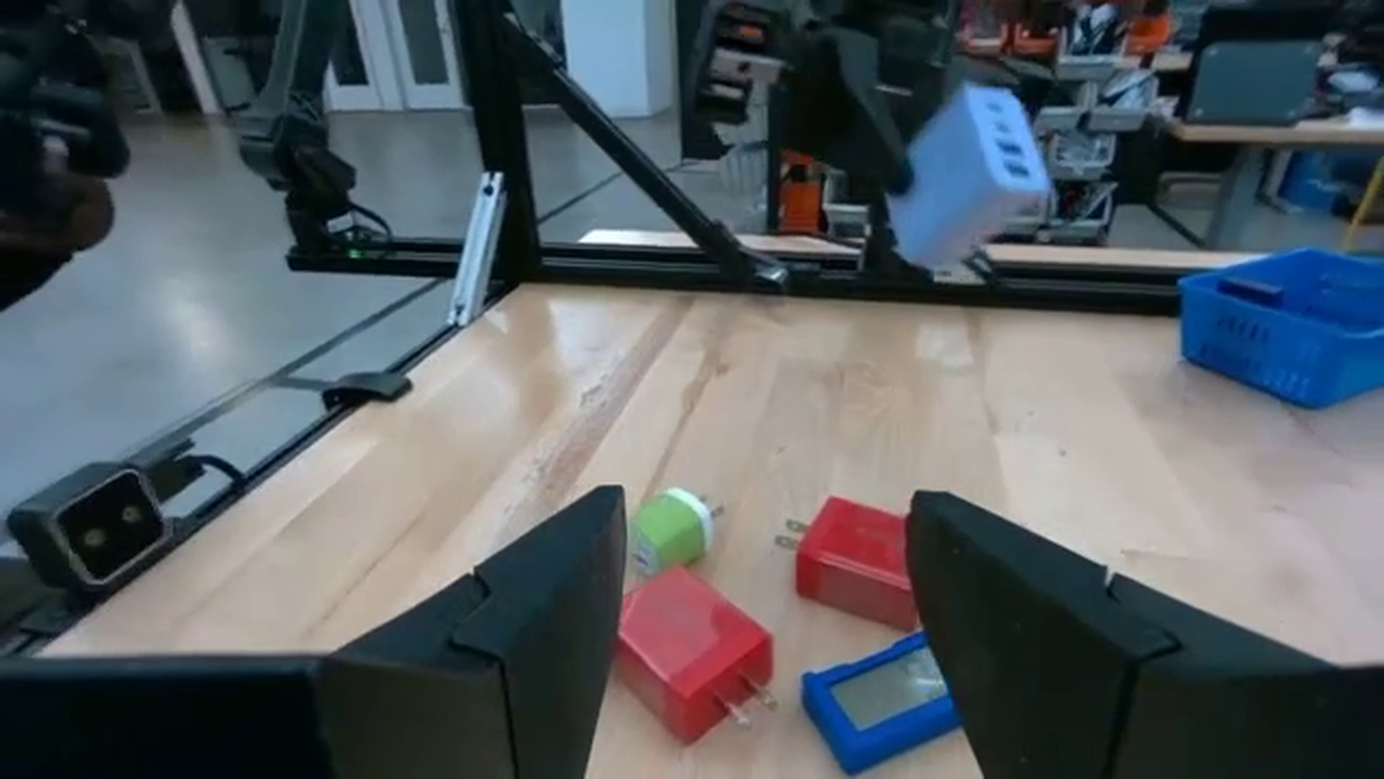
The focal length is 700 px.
<question>If the red block at (695, 658) were shoved straight away from the light blue plug block at (974, 152), which way would it slide in the camera's view, right or left?</question>
<answer>Left</answer>
<question>When a scanner sweeps this picture from top to bottom, does it reach the light blue plug block at (974, 152) earlier than the red block at (695, 658)?</question>
<answer>Yes</answer>
<question>In a top-to-bottom list of what's in the photo, would the red block at (695, 658) be placed ahead of the light blue plug block at (974, 152)?</question>
<answer>No</answer>
<question>In the camera image, which way does the gripper travel when it goes straight from the red block at (695, 658) over to the light blue plug block at (974, 152): left or right?</question>
<answer>Right</answer>
